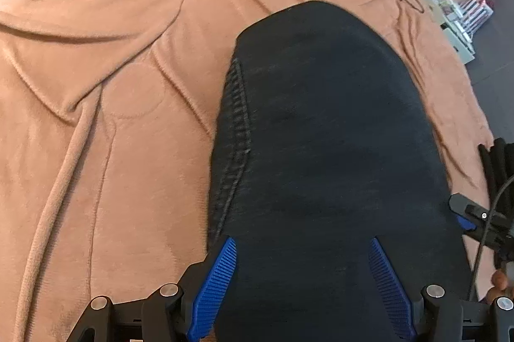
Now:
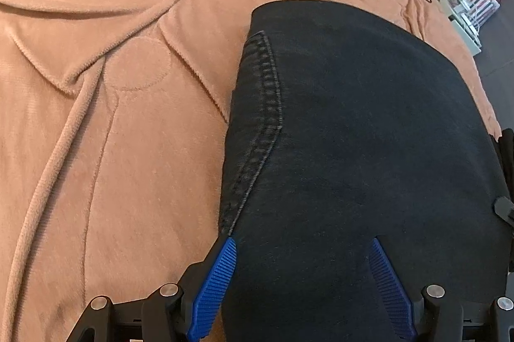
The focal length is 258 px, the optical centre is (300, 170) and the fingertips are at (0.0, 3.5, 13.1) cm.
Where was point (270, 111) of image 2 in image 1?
[239, 136]
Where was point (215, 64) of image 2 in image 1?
[205, 88]
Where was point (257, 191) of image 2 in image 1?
[232, 215]
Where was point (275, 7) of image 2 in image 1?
[260, 27]
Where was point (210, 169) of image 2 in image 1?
[200, 191]
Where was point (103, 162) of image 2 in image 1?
[104, 188]
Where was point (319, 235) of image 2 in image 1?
[305, 241]
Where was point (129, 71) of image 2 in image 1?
[125, 99]
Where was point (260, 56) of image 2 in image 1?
[233, 83]
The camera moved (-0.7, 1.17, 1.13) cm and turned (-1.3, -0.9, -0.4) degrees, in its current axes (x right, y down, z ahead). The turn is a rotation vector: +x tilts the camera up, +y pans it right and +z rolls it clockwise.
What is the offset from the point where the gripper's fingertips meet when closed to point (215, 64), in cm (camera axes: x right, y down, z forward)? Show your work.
In image 1: (205, 88)
Lens distortion: too large to triangulate
Depth by eye ≈ 17.0 cm
Right of the camera ≈ -6.2 cm
Down from the camera ≈ -7.8 cm
From the fingertips = (right, down, depth) − fingertips = (-6.2, -7.8, 17.0) − (0.0, 3.5, 13.1) = (-6.2, -11.3, 3.9) cm
Is that point where the fingertips would close? no
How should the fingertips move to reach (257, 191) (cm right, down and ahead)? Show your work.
In image 1: (232, 215)
Lens distortion: too large to triangulate
Depth by eye ≈ 13.1 cm
Right of the camera = (x − centre x) × depth / focal length = (257 − 300) × 13.1 / 258 = -2.2 cm
Down from the camera = (y − centre y) × depth / focal length = (191 − 170) × 13.1 / 258 = 1.1 cm
From the fingertips = (right, down, depth) − fingertips = (-2.2, 1.1, 13.1) − (0.0, 3.5, 13.1) = (-2.2, -2.4, 0.0) cm
Is that point where the fingertips would close? no
